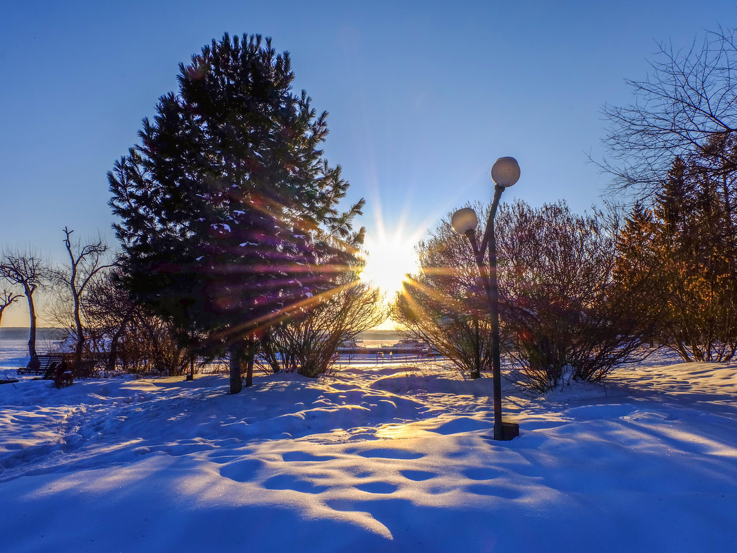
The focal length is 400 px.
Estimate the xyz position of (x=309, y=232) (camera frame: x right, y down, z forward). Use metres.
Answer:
(-1.54, -1.15, 10.55)

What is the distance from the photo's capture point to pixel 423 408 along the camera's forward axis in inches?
329

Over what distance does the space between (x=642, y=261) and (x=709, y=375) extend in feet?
11.5

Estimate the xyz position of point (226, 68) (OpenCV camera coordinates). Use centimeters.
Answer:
(-355, -519, 1013)

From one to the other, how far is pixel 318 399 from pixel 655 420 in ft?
21.0

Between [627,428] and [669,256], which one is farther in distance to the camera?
[669,256]

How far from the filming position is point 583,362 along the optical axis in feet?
26.1

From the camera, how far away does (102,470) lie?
366 cm

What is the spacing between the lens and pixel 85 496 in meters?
2.90

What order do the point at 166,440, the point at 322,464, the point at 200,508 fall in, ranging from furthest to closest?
the point at 166,440 → the point at 322,464 → the point at 200,508

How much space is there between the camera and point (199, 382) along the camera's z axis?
12.7 m

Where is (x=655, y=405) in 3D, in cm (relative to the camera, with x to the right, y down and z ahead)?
(415, 186, 575)

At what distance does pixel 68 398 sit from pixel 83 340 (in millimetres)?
9490

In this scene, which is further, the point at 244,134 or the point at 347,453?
the point at 244,134

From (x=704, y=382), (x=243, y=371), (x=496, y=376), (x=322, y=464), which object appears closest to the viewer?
(x=322, y=464)

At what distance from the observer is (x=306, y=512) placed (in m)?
2.57

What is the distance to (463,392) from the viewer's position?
36.2 ft

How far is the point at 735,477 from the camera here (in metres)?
2.88

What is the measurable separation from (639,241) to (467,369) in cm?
648

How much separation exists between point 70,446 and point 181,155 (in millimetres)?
6529

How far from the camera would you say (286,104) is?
1040 centimetres

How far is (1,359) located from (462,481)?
3991 cm

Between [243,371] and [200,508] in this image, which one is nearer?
[200,508]
